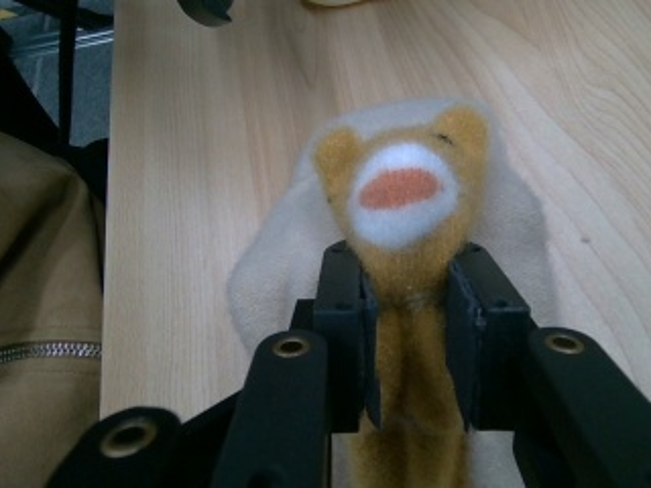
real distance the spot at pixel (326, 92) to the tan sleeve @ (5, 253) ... 0.196 m
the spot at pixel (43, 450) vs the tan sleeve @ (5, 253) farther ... the tan sleeve @ (5, 253)
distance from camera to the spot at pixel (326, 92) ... 0.260 m
